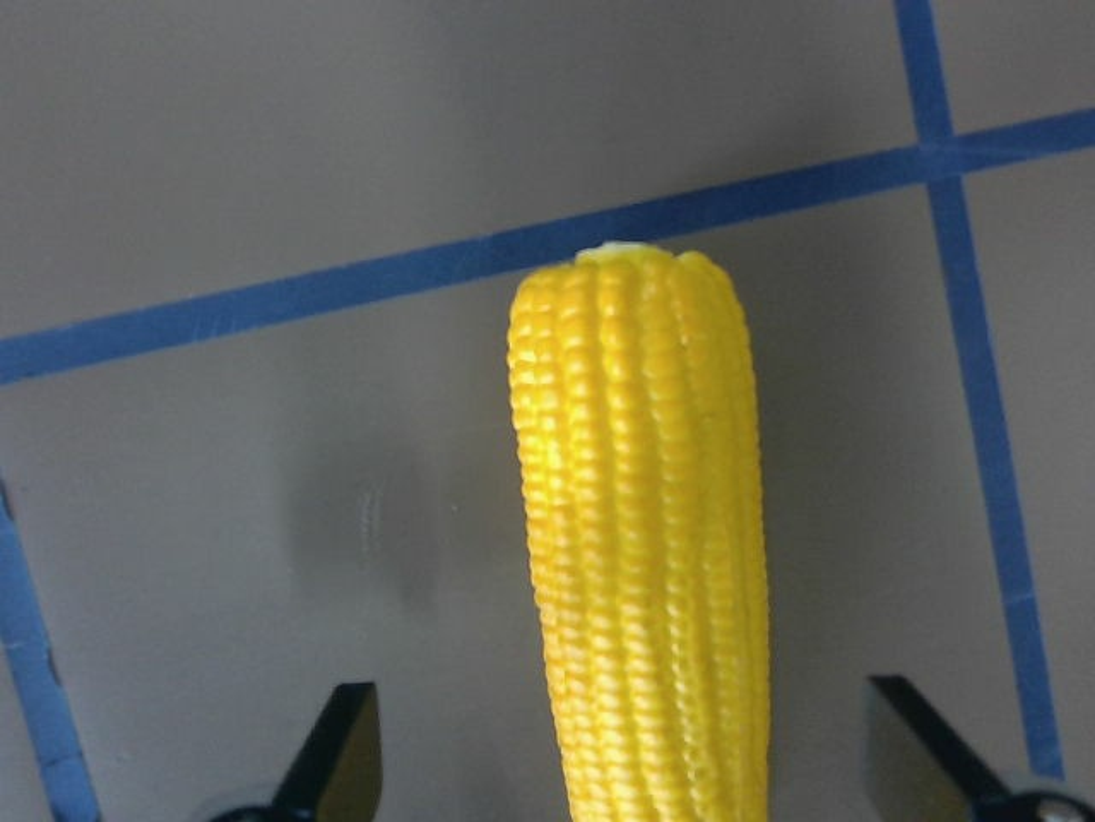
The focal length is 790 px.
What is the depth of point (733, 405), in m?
0.154
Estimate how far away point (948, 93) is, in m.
0.198
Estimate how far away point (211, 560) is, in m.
0.184
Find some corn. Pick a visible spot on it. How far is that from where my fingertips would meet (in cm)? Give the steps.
Where the fingertips would meet: pixel (613, 698), depth ≈ 16.0 cm
Corn: pixel (633, 393), depth ≈ 14.7 cm
Forward = object depth - fingertip depth = 14.7 - 16.0 = -1.3 cm
Right of the fingertips ≈ 0.3 cm
Down from the fingertips ≈ -6.2 cm
Distance = sqrt(forward^2 + right^2 + down^2) = sqrt((-1.3)^2 + 0.3^2 + (-6.2)^2) = 6.3 cm
